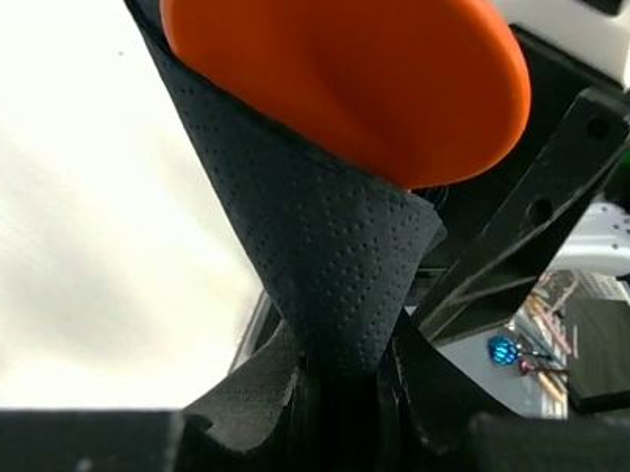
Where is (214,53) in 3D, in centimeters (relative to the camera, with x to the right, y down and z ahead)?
(-1.3, -2.3, 8.0)

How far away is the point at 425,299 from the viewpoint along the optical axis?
210 mm

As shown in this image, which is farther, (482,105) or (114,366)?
(114,366)

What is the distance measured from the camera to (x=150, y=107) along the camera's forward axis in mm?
485

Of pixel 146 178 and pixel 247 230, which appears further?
pixel 146 178

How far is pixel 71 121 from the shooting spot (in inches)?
16.75

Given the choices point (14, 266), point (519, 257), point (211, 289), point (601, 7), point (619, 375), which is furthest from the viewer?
point (619, 375)

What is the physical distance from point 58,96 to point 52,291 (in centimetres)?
13.6

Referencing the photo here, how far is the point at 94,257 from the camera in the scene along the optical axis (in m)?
0.408

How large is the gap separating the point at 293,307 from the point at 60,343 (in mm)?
318

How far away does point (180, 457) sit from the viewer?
3.3 cm

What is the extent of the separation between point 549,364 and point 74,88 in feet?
2.509

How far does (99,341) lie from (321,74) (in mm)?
350

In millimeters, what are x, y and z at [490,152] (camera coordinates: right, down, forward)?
(25, -12, 87)

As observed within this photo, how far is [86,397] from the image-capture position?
0.374 metres

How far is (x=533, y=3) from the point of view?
0.220 m

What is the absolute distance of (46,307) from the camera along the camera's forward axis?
37.3cm
